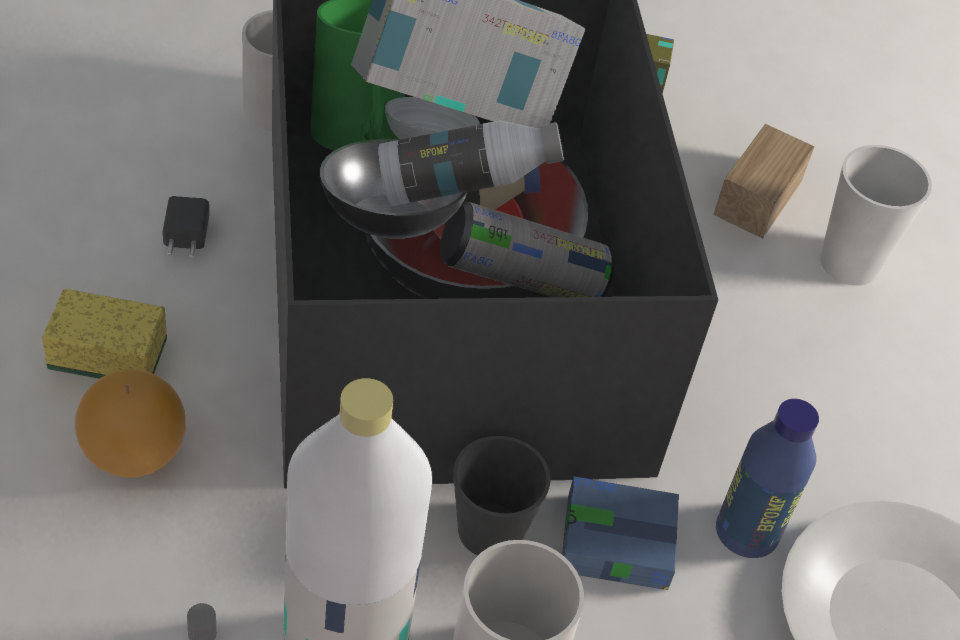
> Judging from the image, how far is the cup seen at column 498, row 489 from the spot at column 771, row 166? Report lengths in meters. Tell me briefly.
It comes to 0.44 metres.
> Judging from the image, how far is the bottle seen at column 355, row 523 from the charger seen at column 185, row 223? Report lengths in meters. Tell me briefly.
It comes to 0.51 metres.
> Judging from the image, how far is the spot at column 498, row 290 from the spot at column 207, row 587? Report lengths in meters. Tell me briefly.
It comes to 0.33 metres.
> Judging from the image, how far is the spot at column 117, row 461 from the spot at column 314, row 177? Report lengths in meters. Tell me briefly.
It comes to 0.38 metres.
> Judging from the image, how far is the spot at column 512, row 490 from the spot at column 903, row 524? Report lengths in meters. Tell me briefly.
It comes to 0.31 metres.
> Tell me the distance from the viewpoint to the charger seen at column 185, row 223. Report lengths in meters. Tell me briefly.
About 1.35 metres from the camera.
